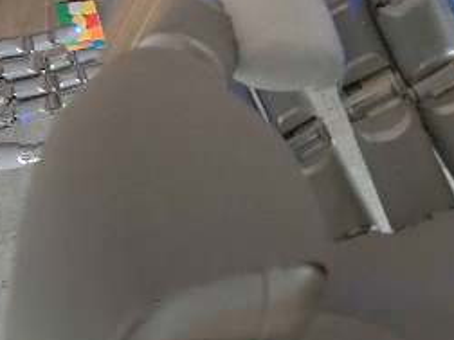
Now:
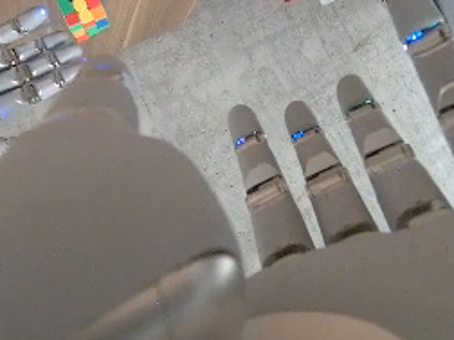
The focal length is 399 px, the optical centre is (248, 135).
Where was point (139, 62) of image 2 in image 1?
hidden
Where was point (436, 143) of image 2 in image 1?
hidden
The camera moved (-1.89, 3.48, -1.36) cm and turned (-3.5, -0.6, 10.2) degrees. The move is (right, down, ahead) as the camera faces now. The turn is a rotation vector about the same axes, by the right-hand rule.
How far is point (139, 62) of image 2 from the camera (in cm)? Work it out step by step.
Same point in image 1: hidden, so can't triangulate
Depth ≈ 94.8 cm
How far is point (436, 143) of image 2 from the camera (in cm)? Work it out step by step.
Same point in image 1: hidden, so can't triangulate
Depth ≈ 131.6 cm
